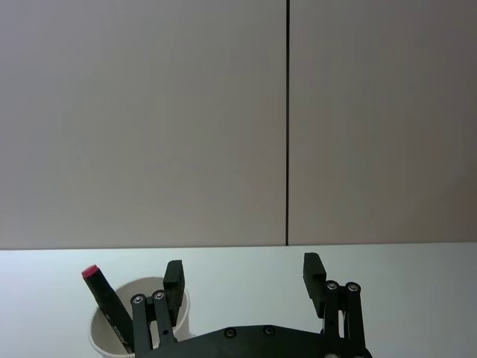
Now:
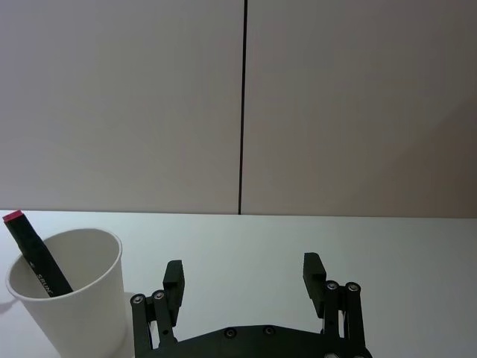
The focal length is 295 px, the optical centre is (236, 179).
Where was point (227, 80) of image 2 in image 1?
[271, 117]
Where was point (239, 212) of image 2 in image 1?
[286, 243]
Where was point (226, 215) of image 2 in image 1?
[273, 247]
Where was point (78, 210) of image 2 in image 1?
[130, 247]
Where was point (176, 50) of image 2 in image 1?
[220, 94]
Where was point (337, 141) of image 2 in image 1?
[384, 168]
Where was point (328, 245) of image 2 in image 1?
[382, 275]
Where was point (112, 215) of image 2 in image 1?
[162, 251]
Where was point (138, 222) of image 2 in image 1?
[188, 258]
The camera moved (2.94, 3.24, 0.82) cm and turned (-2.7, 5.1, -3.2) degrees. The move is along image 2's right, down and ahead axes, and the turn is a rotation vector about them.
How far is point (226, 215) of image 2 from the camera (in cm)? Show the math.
Same point in image 1: (273, 247)
Lens distortion: small
Corrected for the turn = (273, 247) rotated by (2.7, -5.1, 3.2) degrees = (243, 233)
Shift in y = 233 - 215 = 18 px
Pixels from centre = 233 - 179 = 54 px
Depth = (focal length * move down - pixels from centre * move ahead) / shift = (295 * 3.24 - 54 * 0.82) / 18 = (955.8 - 44.28) / 18 = 911.52 / 18 = 50.6 cm
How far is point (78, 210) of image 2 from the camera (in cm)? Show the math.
Same point in image 1: (130, 247)
Lens distortion: small
Corrected for the turn = (130, 247) rotated by (2.7, -5.1, 3.2) degrees = (97, 228)
Shift in x = 97 - 78 = 19 px
Pixels from centre = 97 - 236 = -139 px
Depth = (focal length * move right - pixels from centre * move ahead) / shift = (295 * 2.94 - (-139) * 0.82) / 19 = (867.3 - (-113.98)) / 19 = 981.28 / 19 = 51.6 cm
